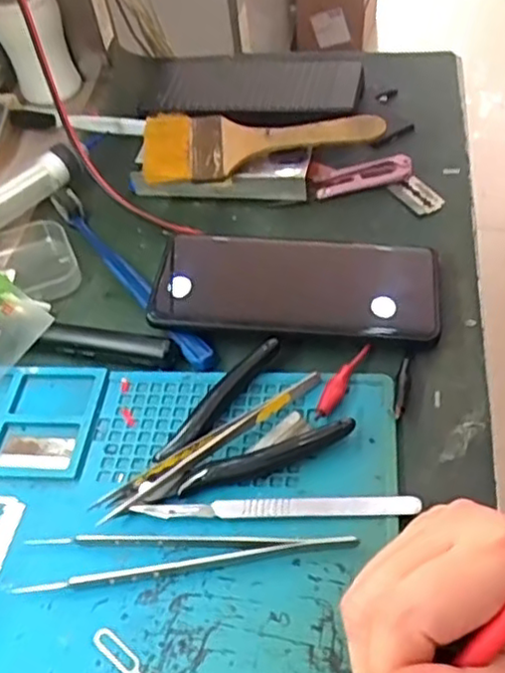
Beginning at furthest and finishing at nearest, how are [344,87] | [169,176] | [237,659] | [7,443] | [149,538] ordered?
1. [344,87]
2. [169,176]
3. [7,443]
4. [149,538]
5. [237,659]

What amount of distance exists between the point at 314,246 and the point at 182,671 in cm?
24.9

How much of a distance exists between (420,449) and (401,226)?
0.168 metres

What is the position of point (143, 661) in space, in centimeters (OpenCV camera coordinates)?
(-4.6, 13.7, 28.7)

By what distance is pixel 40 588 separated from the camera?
30.8cm

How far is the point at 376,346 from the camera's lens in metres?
0.376

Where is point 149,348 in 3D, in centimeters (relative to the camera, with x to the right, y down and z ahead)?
(-5.7, 0.7, 38.8)

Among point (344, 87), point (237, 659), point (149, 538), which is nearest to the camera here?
point (237, 659)

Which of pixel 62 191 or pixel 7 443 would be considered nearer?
pixel 7 443

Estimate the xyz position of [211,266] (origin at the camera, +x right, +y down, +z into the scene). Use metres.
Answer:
(-0.024, -0.040, 0.403)

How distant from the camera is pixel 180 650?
0.944 feet

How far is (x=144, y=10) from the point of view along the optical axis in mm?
567

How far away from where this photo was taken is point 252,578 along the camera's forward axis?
30.5cm

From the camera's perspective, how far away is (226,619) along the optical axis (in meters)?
0.294

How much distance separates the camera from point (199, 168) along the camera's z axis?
462mm

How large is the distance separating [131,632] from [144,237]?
10.34 inches

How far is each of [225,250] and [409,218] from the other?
127 mm

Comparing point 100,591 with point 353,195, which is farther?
point 353,195

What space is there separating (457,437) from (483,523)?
0.368ft

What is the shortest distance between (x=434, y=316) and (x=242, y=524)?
16.0cm

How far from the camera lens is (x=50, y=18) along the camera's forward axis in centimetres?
56.3

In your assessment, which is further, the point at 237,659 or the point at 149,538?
the point at 149,538

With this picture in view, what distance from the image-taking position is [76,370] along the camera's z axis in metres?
0.392
